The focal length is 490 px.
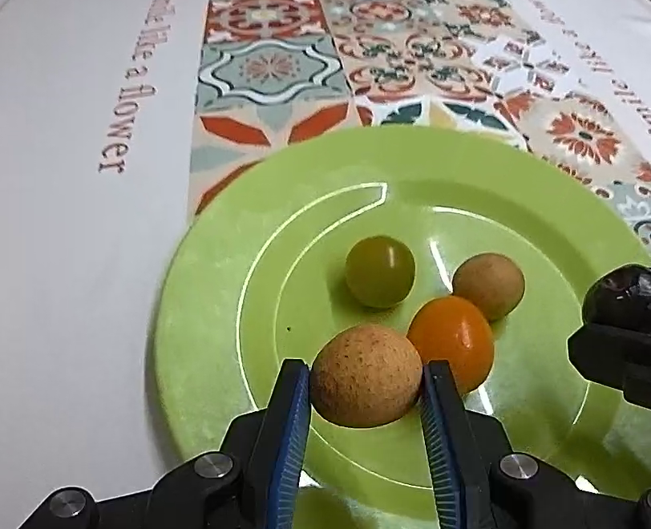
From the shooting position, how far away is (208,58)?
32.8cm

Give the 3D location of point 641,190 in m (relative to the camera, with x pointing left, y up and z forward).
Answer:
(-0.196, 0.045, 0.259)

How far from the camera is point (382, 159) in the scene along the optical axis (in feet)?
0.780

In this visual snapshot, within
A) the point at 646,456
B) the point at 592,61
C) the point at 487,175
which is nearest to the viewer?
the point at 646,456

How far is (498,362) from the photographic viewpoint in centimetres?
18.5

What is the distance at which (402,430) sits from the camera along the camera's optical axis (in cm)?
16.8

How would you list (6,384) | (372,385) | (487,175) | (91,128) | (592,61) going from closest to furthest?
1. (372,385)
2. (6,384)
3. (487,175)
4. (91,128)
5. (592,61)

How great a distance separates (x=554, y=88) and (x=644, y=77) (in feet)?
0.424

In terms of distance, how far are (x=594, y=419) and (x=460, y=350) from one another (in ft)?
0.216

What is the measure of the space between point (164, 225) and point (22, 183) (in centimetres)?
10.6

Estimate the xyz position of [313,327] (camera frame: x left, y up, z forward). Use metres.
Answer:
(0.005, -0.025, 0.193)

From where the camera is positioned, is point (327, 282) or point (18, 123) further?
point (18, 123)

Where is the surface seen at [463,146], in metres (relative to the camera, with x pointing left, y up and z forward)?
(-0.071, 0.061, 0.243)

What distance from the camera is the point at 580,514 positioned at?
2.34 inches

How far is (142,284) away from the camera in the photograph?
0.690 feet

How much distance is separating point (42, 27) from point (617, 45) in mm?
565

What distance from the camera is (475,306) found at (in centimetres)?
18.2

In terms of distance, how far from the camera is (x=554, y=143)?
0.281 meters

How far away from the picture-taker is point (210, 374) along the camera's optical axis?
0.549 feet

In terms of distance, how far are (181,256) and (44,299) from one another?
77mm

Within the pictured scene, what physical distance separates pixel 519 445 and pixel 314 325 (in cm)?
9.1

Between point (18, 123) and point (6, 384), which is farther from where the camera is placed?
point (18, 123)
